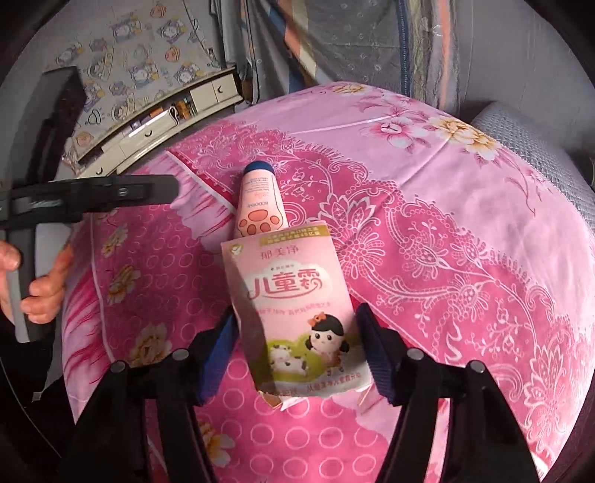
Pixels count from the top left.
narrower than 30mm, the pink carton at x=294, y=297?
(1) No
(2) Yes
1
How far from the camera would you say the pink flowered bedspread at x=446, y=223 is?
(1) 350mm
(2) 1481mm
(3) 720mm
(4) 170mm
4
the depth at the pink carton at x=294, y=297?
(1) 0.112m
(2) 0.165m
1
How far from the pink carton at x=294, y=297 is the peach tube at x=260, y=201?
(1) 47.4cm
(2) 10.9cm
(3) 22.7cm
2
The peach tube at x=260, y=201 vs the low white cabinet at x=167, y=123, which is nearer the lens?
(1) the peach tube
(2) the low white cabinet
1
